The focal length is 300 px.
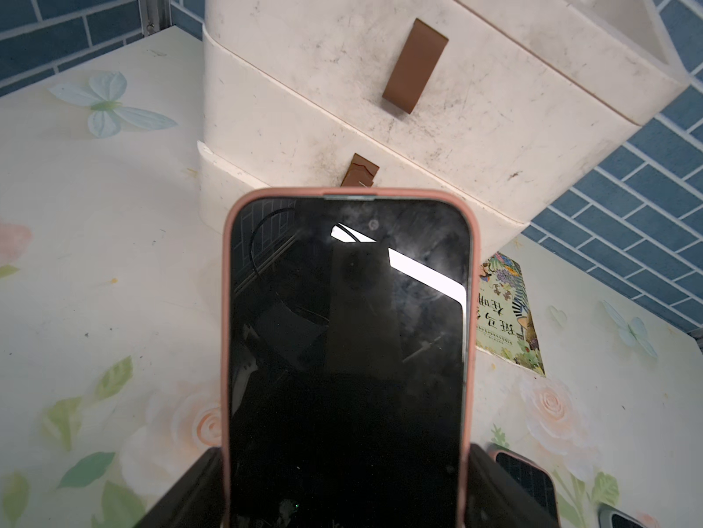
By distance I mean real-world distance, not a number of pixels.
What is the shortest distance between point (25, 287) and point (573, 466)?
1.772ft

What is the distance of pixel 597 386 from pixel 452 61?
0.463 metres

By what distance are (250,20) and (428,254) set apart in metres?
0.190

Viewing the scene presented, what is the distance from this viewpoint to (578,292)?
0.535m

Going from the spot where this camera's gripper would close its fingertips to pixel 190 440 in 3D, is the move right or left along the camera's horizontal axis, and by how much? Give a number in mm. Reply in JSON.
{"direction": "left", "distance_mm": 111}

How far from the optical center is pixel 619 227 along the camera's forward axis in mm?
552

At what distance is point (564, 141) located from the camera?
7.54 inches

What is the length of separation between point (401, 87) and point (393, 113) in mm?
18

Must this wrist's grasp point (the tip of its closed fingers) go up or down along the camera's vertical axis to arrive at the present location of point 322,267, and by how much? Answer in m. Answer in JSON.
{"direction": "up", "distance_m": 0.055}

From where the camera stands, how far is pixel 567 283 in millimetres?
538

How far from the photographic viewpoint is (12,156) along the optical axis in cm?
26.5

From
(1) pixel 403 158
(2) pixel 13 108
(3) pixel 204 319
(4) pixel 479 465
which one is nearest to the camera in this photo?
(4) pixel 479 465

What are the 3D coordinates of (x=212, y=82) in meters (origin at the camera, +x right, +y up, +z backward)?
(-0.101, 0.121, -0.217)

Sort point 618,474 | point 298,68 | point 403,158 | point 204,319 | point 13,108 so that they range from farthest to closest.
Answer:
point 618,474
point 13,108
point 204,319
point 403,158
point 298,68

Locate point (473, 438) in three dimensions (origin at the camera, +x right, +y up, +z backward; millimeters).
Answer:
(122, -164, -292)

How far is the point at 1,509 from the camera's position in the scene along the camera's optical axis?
147mm

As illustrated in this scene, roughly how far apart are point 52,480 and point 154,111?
1.199 ft

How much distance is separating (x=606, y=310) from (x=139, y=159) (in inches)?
29.54

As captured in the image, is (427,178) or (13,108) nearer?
(427,178)

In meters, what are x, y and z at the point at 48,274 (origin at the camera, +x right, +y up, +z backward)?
(-0.233, -0.007, -0.218)

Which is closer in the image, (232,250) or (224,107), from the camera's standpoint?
(232,250)

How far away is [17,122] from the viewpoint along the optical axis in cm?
28.9

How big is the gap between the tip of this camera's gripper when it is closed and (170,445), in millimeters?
168

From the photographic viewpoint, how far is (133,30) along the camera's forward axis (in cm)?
48.8

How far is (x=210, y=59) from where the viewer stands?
20.8cm

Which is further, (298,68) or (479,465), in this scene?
(298,68)

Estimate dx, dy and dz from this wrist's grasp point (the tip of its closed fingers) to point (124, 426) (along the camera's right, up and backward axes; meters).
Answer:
(-0.150, -0.046, -0.096)
